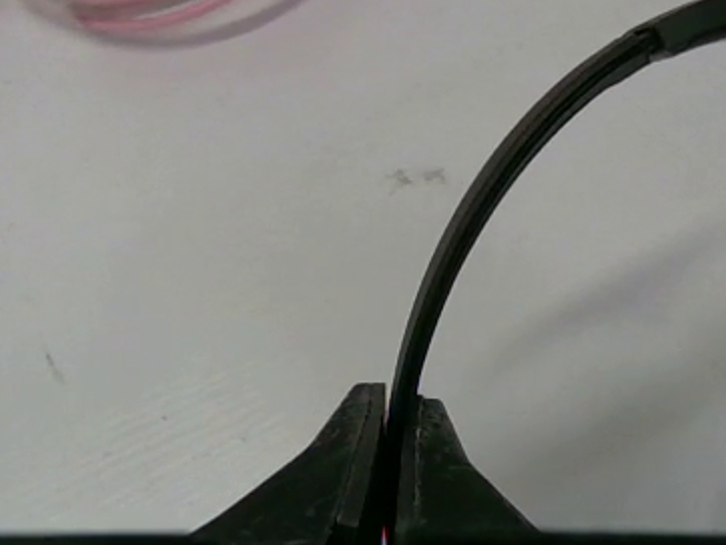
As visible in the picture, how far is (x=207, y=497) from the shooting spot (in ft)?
1.032

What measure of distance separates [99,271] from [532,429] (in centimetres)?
19.7

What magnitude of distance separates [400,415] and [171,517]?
21.4 cm

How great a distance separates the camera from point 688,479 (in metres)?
0.305

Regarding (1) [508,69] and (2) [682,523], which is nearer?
(2) [682,523]

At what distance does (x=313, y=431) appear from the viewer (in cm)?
32.1

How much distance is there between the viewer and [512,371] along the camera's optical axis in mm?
325

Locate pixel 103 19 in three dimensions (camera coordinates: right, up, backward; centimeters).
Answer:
(-11.4, 11.2, -36.7)

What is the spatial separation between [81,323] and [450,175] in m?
0.172

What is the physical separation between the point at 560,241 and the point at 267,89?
153 millimetres

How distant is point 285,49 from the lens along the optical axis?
15.12 inches

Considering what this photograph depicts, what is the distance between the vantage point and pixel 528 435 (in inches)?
12.42

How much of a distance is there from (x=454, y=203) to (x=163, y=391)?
0.148m

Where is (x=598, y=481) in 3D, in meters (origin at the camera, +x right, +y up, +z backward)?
(0.095, -0.085, -0.307)

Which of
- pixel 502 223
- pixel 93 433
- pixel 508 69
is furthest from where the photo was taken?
pixel 508 69

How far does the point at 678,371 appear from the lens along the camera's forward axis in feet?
1.053

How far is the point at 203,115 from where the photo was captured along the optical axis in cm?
37.4

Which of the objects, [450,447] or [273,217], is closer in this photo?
[450,447]

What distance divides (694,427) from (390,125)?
189 millimetres

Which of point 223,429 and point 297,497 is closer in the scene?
point 297,497

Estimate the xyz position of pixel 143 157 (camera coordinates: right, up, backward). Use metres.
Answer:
(-0.098, 0.051, -0.368)

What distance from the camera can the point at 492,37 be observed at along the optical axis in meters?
0.382

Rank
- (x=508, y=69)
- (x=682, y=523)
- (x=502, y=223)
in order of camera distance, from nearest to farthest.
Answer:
(x=682, y=523), (x=502, y=223), (x=508, y=69)
